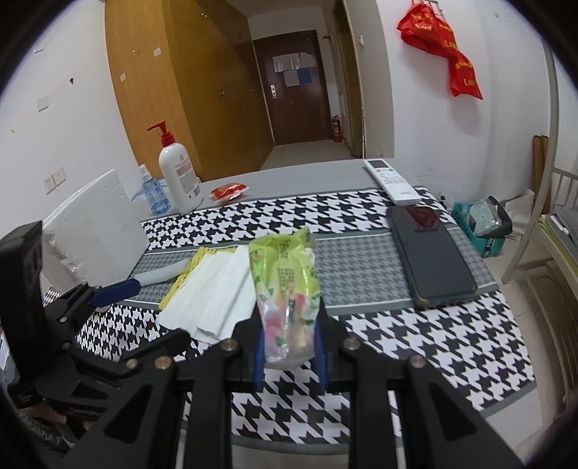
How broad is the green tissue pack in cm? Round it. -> 3 centimeters
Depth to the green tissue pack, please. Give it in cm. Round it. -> 11 centimeters
